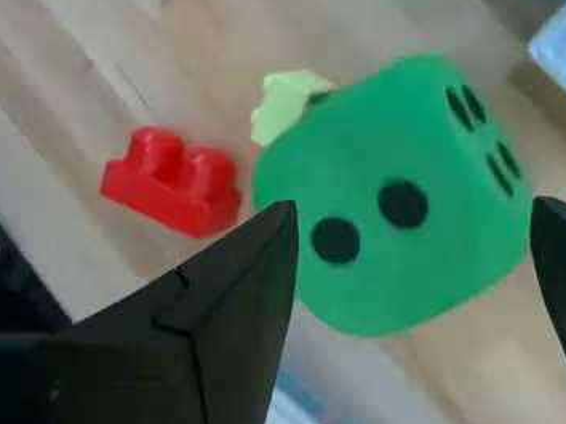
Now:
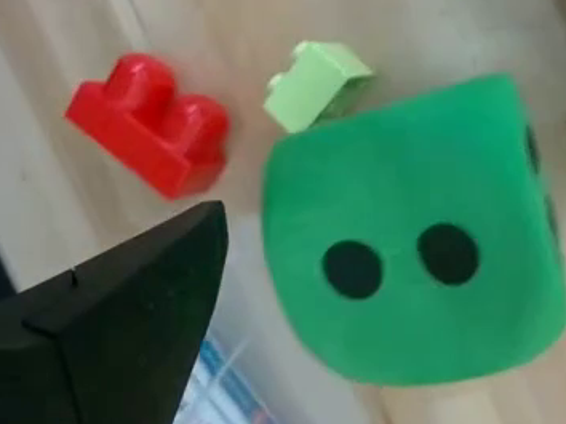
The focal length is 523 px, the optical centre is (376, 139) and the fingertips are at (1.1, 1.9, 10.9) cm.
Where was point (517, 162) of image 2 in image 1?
[443, 117]
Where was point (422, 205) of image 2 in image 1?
[372, 172]
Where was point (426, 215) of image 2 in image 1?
[378, 180]
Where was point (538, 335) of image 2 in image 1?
[495, 253]
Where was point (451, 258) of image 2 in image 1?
[407, 208]
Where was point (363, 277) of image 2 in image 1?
[346, 244]
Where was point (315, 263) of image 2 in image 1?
[306, 244]
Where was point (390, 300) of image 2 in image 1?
[371, 256]
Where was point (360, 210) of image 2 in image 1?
[328, 191]
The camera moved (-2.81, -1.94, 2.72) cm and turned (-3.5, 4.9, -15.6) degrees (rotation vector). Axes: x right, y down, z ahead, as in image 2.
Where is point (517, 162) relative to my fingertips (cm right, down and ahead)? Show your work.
In image 1: (443, 117)
Lens distortion: small
Without the rotation = (443, 117) rotated by (3.5, -4.9, 15.6) degrees = (406, 98)
Disparity in x = 406 - 517 = -111 px
Pixels from centre = 406 - 376 = 30 px
Depth = (focal length × move right - pixels from centre × move ahead) / disparity = (523 × (-2.81) - 30 × 2.72) / (-111) = (-1469.63 - 81.6) / (-111) = -1551.23 / (-111) = 14.0 cm
Right of the camera = (x - centre x) × depth / focal length = (517 - 376) × 14.0 / 523 = 3.8 cm
Down from the camera = (y - centre y) × depth / focal length = (162 - 139) × 14.0 / 523 = 0.6 cm
Offset = (right, down, depth) - fingertips = (3.8, 0.6, 14.0) - (1.1, 1.9, 10.9) = (2.7, -1.3, 3.1) cm
Between the fingers? no
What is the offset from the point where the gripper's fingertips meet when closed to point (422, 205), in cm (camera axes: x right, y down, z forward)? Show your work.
In image 1: (372, 172)
Lens distortion: small
Without the rotation = (372, 172) rotated by (3.5, -4.9, 15.6) degrees = (323, 132)
Disparity in x = 323 - 422 = -99 px
Pixels from centre = 323 - 376 = -53 px
Depth = (focal length × move right - pixels from centre × move ahead) / disparity = (523 × (-2.81) - (-53) × 2.72) / (-99) = (-1469.63 - (-144.16)) / (-99) = -1325.47 / (-99) = 13.4 cm
Right of the camera = (x - centre x) × depth / focal length = (422 - 376) × 13.4 / 523 = 1.2 cm
Down from the camera = (y - centre y) × depth / focal length = (205 - 139) × 13.4 / 523 = 1.7 cm
Offset = (right, down, depth) - fingertips = (1.2, 1.7, 13.4) - (1.1, 1.9, 10.9) = (0.1, -0.2, 2.5) cm
Between the fingers? no
